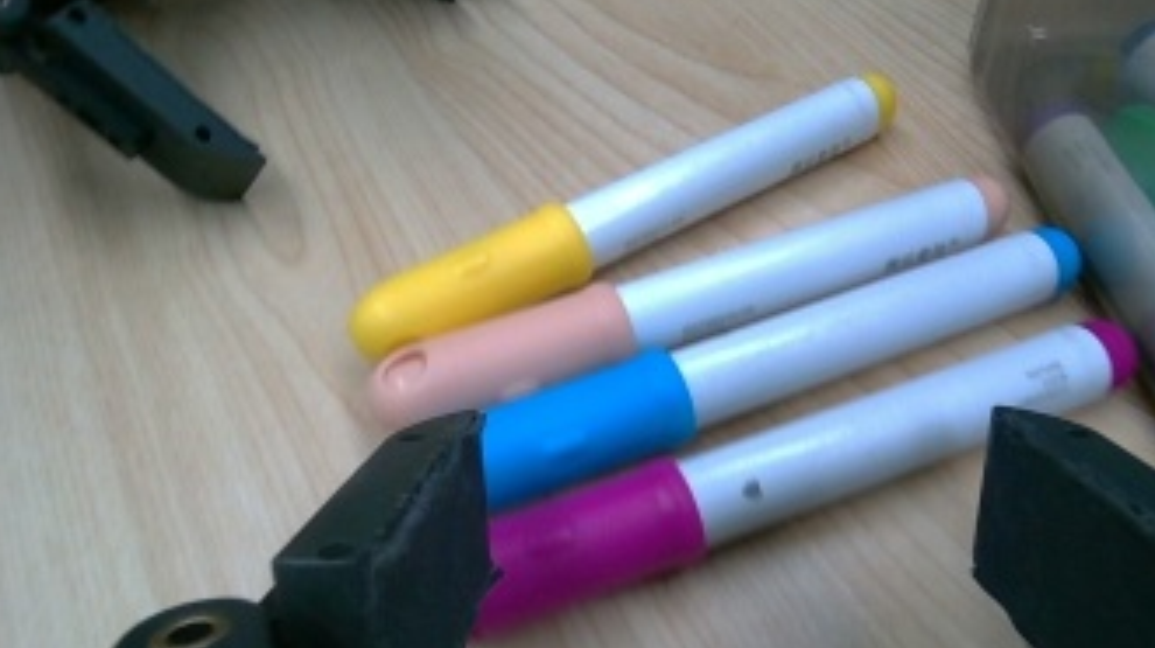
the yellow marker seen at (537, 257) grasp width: 14 mm.
